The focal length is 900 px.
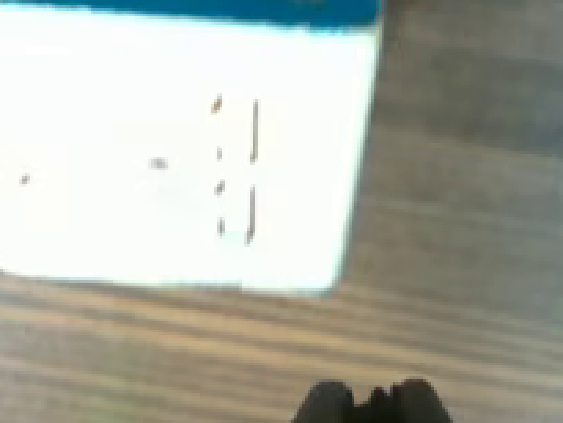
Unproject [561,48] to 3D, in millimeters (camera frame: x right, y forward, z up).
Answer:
(31, 94, 18)

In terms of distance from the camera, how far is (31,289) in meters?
0.14

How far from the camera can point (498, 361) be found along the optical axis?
15.1cm

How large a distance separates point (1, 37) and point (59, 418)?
13.5cm

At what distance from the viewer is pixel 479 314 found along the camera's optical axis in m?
0.14

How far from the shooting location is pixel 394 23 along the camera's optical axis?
0.09 metres

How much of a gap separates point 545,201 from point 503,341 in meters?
0.04

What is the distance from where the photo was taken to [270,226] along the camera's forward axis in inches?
2.83

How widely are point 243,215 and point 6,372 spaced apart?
0.11 m

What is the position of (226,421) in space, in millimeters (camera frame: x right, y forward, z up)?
(-10, 177, -39)

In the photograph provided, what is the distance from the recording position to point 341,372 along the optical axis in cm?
15.8

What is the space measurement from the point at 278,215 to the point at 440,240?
59 mm

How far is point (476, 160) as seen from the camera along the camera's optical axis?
0.11 m

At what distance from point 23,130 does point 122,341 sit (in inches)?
3.70

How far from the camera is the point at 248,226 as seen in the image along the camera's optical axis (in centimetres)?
7.2

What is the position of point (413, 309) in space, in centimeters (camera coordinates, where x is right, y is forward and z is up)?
(2.1, 13.9, -1.5)

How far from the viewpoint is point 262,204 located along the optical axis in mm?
70
